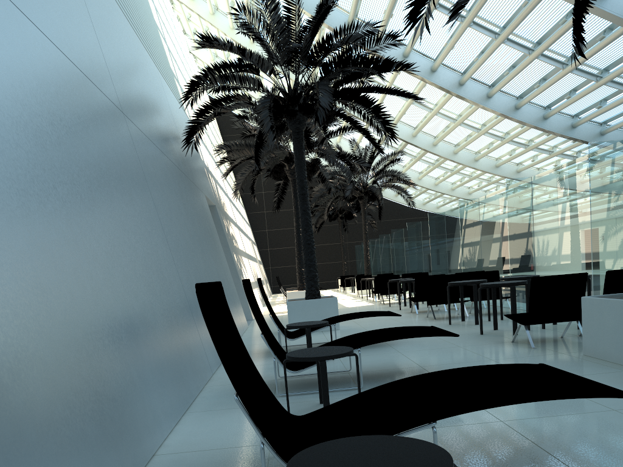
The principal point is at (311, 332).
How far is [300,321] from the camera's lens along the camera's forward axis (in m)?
10.4

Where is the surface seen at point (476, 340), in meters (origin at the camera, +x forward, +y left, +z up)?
(7.62, -2.37, -0.12)

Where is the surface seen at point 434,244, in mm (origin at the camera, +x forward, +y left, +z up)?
(16031, -3724, 2662)

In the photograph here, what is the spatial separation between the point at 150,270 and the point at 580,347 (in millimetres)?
4987

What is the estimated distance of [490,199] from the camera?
40.7ft

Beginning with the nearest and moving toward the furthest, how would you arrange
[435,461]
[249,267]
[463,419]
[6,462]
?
[435,461], [6,462], [463,419], [249,267]

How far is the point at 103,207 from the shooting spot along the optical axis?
169 inches

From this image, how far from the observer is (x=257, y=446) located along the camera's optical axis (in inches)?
144

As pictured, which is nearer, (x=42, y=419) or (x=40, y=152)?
(x=42, y=419)

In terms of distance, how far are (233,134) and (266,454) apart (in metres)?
33.9

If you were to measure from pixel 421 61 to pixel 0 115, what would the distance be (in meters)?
15.9

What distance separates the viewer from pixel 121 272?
4.23 meters

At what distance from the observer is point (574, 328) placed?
799 centimetres

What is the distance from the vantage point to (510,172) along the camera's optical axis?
22741mm

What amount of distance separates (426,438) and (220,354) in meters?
1.72

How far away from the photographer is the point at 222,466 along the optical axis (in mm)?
3324

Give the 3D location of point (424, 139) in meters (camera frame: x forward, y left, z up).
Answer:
(22.42, -4.80, 8.14)

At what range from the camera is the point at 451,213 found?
15.4 m

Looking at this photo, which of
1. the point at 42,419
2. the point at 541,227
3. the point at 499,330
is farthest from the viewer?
the point at 541,227

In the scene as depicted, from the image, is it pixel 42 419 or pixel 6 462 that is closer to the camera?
pixel 6 462

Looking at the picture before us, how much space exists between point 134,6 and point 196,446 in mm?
10169

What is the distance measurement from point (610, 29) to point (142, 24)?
10278 millimetres

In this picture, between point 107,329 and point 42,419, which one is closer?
point 42,419
